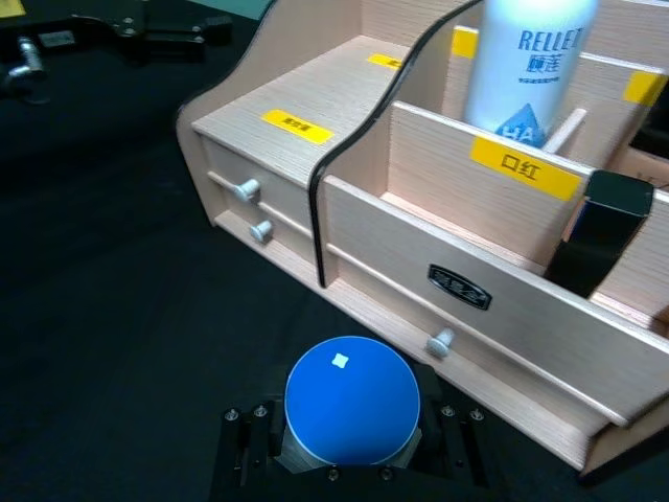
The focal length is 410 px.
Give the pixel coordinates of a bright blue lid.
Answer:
[351,401]

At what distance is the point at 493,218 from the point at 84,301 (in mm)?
259

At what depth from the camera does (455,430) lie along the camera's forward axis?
0.132m

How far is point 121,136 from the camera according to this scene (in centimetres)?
40.7

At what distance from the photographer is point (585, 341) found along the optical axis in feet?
0.487

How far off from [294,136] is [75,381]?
0.187 metres

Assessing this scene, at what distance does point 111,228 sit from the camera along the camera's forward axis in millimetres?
317

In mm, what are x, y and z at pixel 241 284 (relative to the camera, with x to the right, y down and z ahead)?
(-59, 22, 271)

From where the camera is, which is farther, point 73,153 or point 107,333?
point 73,153

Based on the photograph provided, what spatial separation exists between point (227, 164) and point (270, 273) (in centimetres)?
7.6

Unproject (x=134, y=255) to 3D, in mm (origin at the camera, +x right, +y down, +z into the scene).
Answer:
(-142, 3, 295)

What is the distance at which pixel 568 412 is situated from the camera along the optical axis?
18.8 centimetres

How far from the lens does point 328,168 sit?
0.202 meters

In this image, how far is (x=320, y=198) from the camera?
0.208m

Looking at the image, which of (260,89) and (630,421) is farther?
(260,89)

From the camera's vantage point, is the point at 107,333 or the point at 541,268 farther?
the point at 107,333

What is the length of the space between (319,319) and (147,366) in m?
0.102

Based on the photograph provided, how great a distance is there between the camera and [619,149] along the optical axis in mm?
205
